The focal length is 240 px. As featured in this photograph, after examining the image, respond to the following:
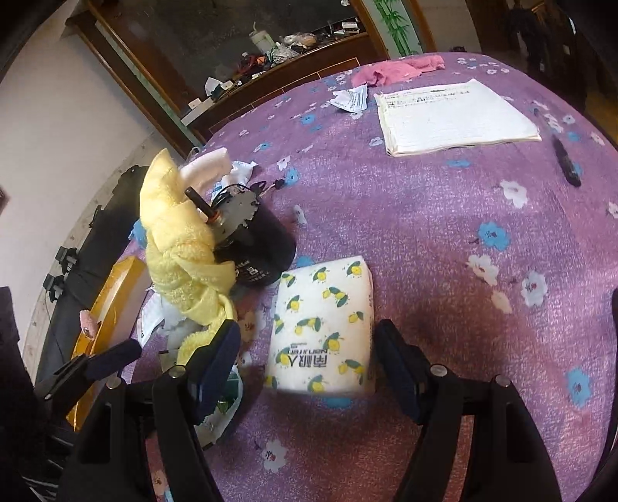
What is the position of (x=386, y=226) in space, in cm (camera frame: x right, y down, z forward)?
(5.5, -2.3, 15.9)

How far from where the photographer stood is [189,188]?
14.8cm

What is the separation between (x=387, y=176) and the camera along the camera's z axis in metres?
0.178

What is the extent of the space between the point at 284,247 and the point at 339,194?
70 millimetres

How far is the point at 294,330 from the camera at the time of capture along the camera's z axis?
0.119m

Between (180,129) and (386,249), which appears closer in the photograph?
(386,249)

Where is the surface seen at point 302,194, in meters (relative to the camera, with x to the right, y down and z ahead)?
(-0.005, -0.064, 0.228)

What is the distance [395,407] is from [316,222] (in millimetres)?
150

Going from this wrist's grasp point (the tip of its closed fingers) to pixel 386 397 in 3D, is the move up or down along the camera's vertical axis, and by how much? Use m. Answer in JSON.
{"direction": "down", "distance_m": 0.032}

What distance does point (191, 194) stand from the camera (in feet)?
0.489

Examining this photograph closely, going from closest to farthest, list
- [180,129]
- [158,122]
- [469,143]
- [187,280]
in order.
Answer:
1. [187,280]
2. [469,143]
3. [158,122]
4. [180,129]

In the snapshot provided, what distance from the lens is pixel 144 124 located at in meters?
1.348

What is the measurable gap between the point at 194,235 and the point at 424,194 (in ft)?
0.515

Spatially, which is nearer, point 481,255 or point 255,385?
point 481,255

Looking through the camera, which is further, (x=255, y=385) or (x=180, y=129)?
(x=180, y=129)

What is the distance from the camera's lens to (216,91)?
1049 millimetres

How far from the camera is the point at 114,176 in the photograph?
1179mm

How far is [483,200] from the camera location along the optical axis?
5.06 inches

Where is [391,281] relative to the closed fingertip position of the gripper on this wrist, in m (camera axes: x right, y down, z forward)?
(0.048, -0.023, 0.005)

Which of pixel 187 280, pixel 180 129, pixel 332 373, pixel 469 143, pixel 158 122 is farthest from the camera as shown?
pixel 180 129

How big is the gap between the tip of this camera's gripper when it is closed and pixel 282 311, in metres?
0.017

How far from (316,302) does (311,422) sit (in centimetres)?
6.8

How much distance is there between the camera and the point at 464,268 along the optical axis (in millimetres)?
107

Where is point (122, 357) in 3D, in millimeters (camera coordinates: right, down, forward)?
(-151, 80, 136)

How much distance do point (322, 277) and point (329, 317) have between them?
0.026 metres

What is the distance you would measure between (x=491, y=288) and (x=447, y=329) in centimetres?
3.2

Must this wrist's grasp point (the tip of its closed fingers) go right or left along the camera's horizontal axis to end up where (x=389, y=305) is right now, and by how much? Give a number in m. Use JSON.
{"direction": "right", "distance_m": 0.045}
